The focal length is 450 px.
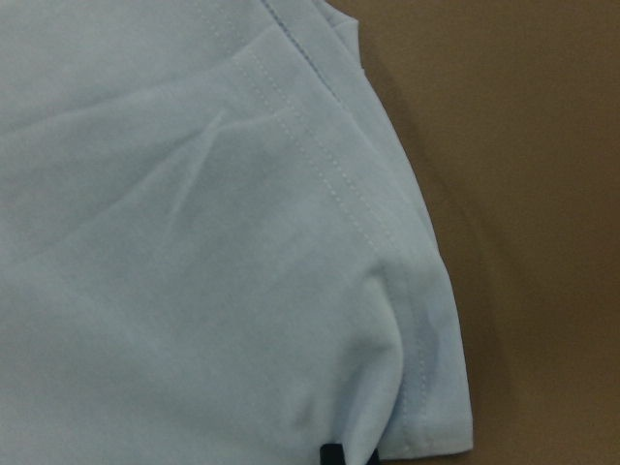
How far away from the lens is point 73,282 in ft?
0.54

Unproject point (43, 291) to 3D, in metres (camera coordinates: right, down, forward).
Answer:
(-0.099, 0.022, 0.164)

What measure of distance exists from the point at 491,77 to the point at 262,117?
0.277 ft

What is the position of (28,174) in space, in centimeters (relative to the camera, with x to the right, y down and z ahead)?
(-10.4, -2.1, 16.4)

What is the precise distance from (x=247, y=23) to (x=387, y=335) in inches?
4.90

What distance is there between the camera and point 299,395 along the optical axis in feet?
0.51

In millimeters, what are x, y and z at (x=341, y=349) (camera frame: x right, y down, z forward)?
(10, 41, 155)

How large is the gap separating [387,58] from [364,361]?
108 mm

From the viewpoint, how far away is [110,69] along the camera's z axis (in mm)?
165

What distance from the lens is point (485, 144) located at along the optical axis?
16.0 centimetres

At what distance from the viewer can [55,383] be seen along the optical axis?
6.45 inches

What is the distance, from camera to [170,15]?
0.544 ft

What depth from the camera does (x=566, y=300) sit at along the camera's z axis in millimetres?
156

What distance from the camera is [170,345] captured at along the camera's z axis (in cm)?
16.3

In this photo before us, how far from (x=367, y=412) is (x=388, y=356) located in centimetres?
2.0

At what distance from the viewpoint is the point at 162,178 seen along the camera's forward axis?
0.540 feet

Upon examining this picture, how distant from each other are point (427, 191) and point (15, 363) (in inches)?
6.42
